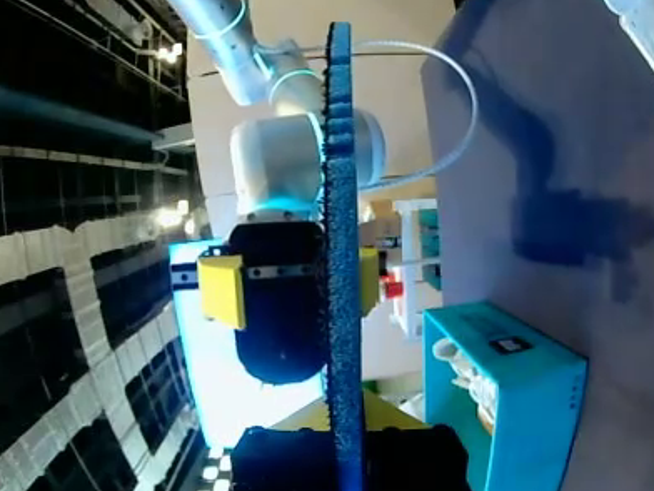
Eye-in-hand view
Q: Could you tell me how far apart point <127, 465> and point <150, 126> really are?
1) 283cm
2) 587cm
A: 2) 587cm
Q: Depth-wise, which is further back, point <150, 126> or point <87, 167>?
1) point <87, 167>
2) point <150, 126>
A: 2) point <150, 126>
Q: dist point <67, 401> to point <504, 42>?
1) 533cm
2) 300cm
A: 1) 533cm
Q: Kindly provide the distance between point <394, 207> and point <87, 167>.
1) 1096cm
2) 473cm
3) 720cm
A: 2) 473cm
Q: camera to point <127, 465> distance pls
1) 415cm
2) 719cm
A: 1) 415cm
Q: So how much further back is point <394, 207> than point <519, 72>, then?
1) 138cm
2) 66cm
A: 1) 138cm
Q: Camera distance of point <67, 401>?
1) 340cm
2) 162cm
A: 1) 340cm
